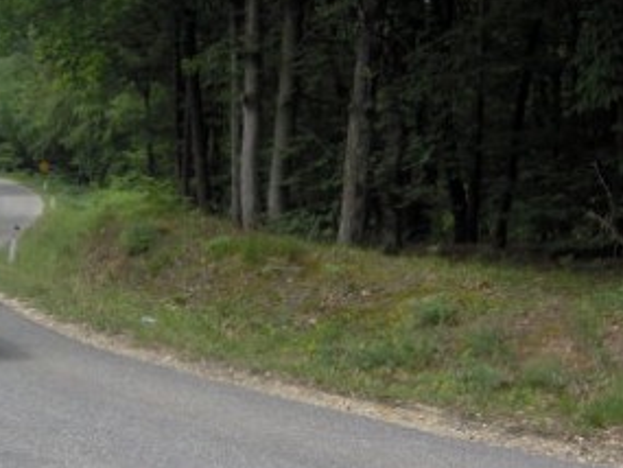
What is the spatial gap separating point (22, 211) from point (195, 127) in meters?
33.6

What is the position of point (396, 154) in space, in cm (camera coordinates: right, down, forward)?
(138, -129, 1997)

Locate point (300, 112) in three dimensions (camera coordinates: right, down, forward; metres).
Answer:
(-0.23, -2.48, 25.20)

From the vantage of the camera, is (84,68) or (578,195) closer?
(578,195)

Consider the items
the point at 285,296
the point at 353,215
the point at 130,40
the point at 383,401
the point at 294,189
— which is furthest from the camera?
the point at 130,40

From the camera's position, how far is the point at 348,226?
1845 cm

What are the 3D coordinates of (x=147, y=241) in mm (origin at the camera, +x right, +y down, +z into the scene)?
(-2787, 133, 20674)

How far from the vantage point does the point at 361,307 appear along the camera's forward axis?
560 inches

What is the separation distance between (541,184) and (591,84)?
119 inches

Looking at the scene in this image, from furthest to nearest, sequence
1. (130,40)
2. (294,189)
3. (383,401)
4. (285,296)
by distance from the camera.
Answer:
(130,40) > (294,189) > (285,296) > (383,401)

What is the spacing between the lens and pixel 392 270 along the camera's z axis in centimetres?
1530

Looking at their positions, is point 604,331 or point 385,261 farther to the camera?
point 385,261

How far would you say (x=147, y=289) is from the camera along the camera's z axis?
18747 millimetres

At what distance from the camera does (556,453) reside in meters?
8.55

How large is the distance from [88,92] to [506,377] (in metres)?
28.7

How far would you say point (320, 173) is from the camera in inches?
925

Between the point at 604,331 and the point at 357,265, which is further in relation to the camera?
the point at 357,265

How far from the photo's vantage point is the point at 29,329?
15.5m

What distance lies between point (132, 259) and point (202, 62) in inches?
210

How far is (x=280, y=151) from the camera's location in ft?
68.6

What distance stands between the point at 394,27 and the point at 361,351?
8962mm

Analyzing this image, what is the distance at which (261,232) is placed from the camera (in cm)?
1945

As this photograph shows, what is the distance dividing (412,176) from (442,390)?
1000 cm
